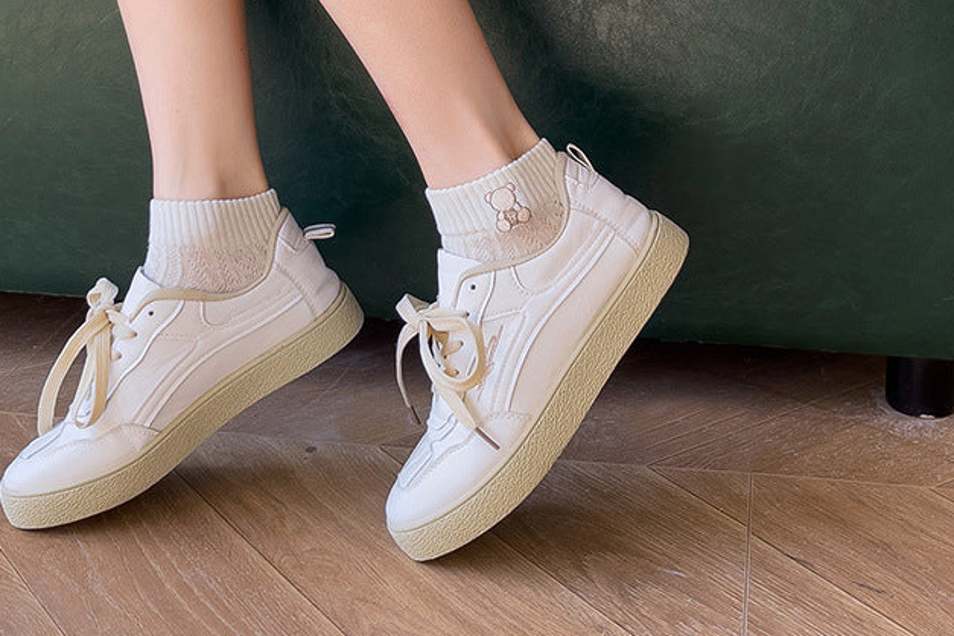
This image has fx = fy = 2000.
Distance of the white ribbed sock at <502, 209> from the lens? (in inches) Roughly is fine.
47 inches.
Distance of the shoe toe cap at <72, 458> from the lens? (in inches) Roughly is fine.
48 inches.
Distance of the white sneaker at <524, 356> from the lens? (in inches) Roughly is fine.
47 inches.
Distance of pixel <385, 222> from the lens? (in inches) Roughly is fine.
55 inches.
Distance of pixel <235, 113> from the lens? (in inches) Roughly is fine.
50 inches.
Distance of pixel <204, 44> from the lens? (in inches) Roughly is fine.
50 inches.
